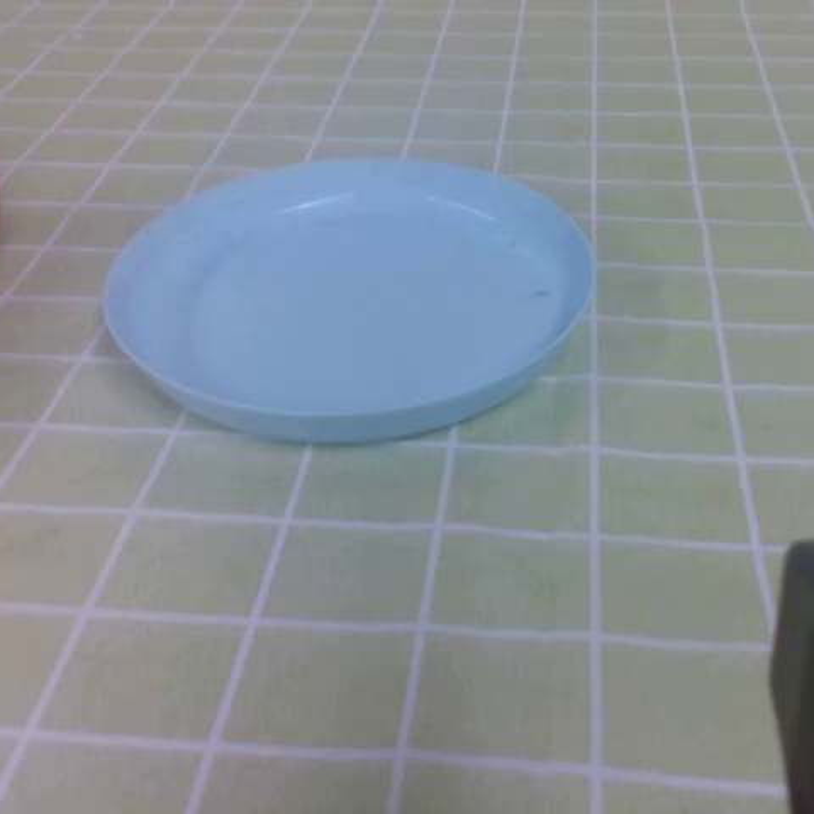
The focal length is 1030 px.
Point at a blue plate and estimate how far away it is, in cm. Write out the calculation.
Location: (350, 295)
Endpoints: (104, 313), (590, 290)
Size in the image = √((590 − 104)² + (313 − 290)²) = 487 px
Real size ≈ 18.9 cm
Distance = focal length × real size ÷ size in the image = 1030 × 18.9 ÷ 487 = 40.0 cm
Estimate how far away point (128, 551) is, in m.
0.323
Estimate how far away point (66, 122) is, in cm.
57.7
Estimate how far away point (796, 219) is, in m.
0.483
